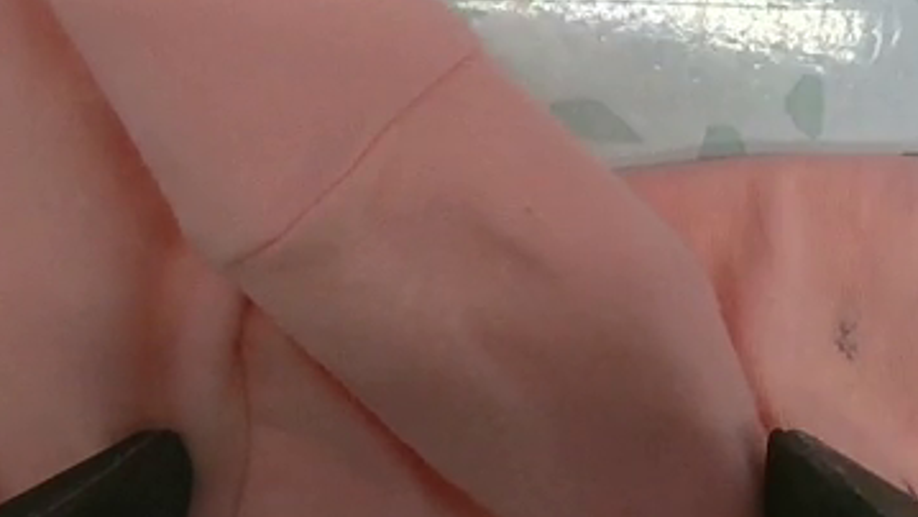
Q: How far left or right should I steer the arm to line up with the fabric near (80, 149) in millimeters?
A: 53 mm to the left
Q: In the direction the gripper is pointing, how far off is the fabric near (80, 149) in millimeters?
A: 24 mm
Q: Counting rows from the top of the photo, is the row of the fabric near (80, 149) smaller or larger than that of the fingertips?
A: smaller
